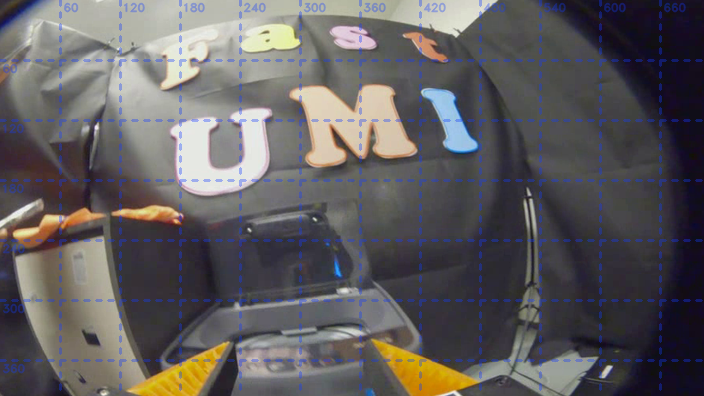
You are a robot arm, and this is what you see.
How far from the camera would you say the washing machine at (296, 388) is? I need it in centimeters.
20.5

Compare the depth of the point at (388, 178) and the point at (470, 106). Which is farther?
point at (470, 106)

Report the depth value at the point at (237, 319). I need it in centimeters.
44.8

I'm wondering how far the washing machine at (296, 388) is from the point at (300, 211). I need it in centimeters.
49.9

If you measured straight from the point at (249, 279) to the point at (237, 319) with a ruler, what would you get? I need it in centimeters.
13.9

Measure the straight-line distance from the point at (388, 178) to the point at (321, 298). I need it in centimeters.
41.9

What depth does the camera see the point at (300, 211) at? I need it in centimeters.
65.5

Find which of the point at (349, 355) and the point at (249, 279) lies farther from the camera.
point at (249, 279)

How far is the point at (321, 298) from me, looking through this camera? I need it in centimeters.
53.8

